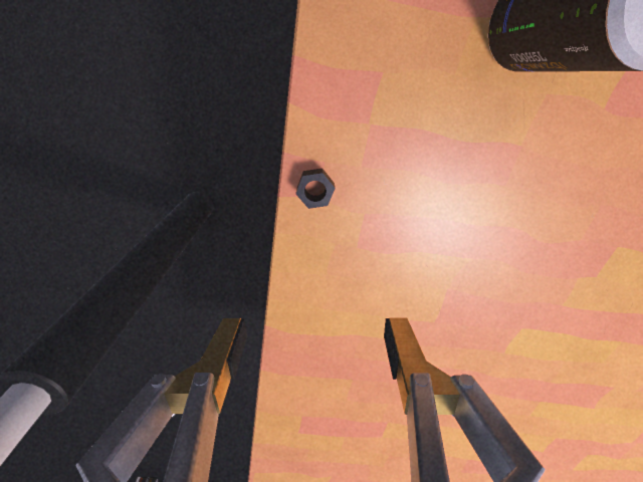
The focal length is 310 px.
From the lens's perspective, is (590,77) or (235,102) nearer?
(590,77)

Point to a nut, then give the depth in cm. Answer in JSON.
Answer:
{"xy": [318, 198], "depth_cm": 29.9}

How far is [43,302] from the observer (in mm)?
1192

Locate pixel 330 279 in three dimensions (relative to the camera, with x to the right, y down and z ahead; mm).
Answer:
(10, 44, 356)

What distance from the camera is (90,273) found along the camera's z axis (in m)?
1.133

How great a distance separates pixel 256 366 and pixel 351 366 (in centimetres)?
107.3

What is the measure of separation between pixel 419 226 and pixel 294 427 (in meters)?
0.375

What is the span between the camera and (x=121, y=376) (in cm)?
139.1

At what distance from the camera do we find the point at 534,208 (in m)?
0.318

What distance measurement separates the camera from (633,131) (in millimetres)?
283

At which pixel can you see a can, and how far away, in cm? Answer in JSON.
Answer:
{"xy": [567, 35], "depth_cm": 17.1}

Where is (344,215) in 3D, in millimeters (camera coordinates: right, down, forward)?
(23, -26, 319)

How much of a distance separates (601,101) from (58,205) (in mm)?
1315

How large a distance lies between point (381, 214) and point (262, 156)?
2.316ft

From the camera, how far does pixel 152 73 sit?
835 mm

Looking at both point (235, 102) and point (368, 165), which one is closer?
point (368, 165)

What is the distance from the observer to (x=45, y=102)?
865 mm

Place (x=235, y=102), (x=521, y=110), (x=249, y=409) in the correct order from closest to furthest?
(x=521, y=110) < (x=235, y=102) < (x=249, y=409)

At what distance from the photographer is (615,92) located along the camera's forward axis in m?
0.268
